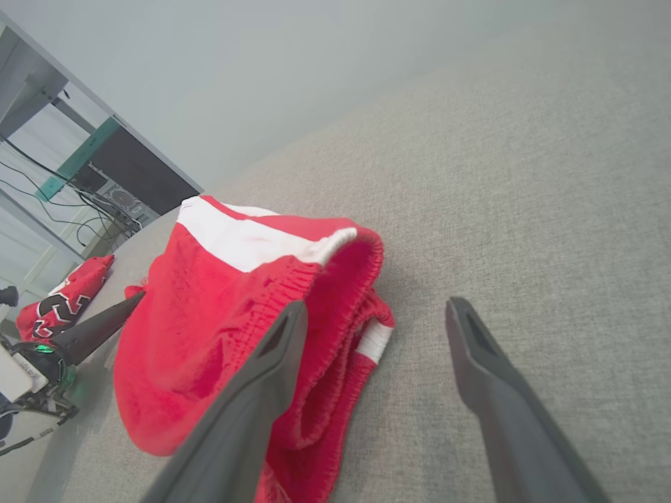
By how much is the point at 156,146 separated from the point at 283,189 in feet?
2.30

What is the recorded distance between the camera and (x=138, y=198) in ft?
4.41

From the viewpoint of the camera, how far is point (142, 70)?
29.42 inches

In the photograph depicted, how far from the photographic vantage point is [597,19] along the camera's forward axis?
8.72 inches

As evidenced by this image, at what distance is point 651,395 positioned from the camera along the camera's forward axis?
0.308ft

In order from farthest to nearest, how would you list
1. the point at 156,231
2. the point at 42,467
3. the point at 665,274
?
the point at 156,231 > the point at 42,467 > the point at 665,274

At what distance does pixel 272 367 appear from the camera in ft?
0.26

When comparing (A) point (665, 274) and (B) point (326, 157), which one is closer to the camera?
(A) point (665, 274)

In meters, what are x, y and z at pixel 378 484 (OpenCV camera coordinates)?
(0.016, 0.089, 0.131)

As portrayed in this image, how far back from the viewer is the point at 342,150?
0.32 m

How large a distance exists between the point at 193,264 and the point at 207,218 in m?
0.04

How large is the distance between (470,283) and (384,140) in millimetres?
172

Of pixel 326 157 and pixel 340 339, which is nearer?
pixel 340 339

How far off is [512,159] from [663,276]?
98mm

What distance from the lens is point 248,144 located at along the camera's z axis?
84.4cm

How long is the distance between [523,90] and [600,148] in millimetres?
86

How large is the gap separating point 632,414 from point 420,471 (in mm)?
73

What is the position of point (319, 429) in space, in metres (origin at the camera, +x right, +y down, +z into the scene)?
(-0.006, 0.069, 0.134)

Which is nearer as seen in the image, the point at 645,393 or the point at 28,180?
the point at 645,393

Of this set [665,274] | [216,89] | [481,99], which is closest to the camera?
[665,274]

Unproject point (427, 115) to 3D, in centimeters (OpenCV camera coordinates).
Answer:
(7.3, -10.8, 26.9)

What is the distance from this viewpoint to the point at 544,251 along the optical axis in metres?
0.14

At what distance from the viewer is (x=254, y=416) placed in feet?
0.23
